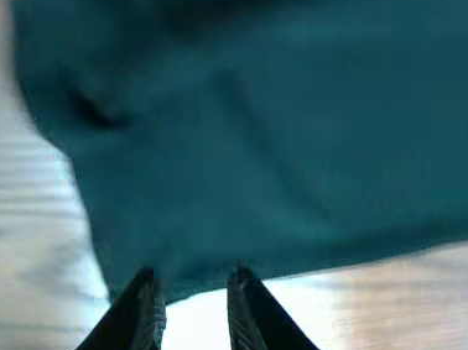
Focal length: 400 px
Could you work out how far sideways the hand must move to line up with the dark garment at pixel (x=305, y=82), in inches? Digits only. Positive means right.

2.1

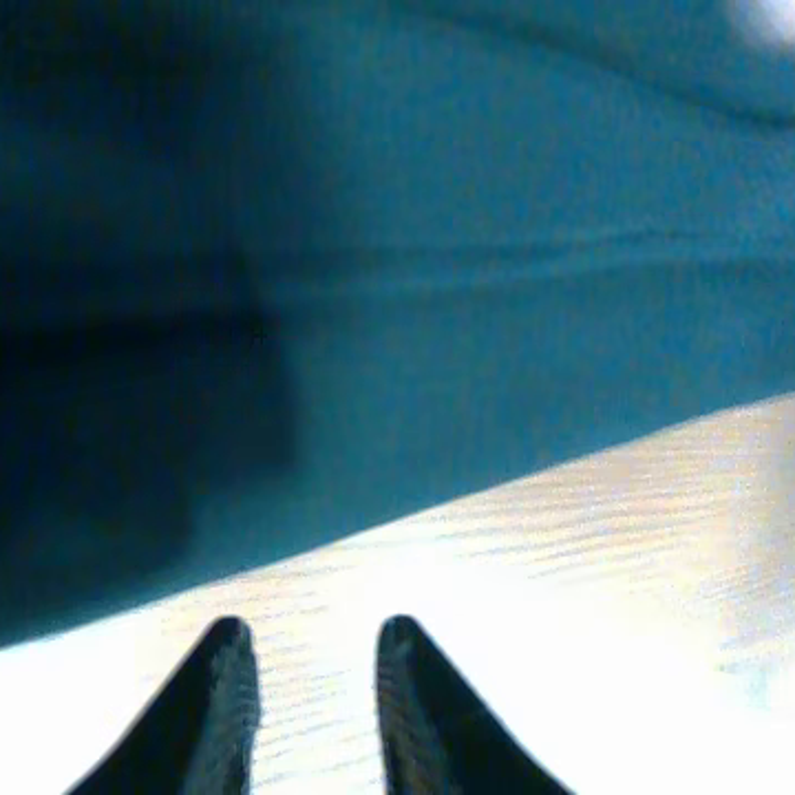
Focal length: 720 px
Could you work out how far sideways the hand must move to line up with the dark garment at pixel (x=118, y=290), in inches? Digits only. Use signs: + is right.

-1.3

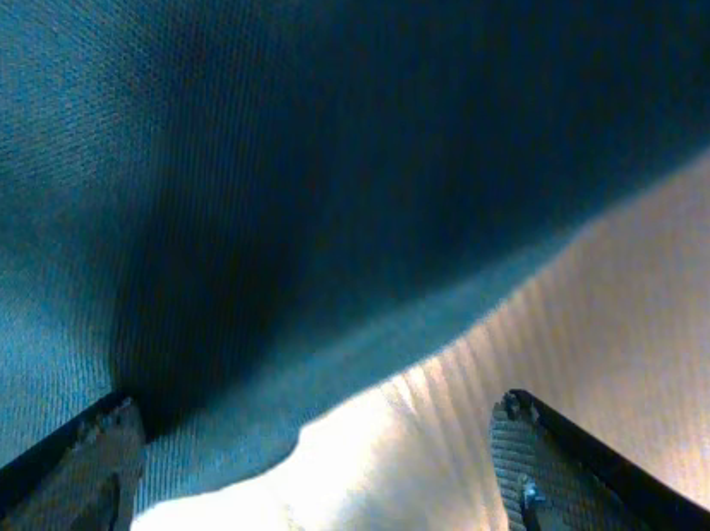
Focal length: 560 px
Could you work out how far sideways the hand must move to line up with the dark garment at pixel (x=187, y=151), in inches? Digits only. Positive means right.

-1.4

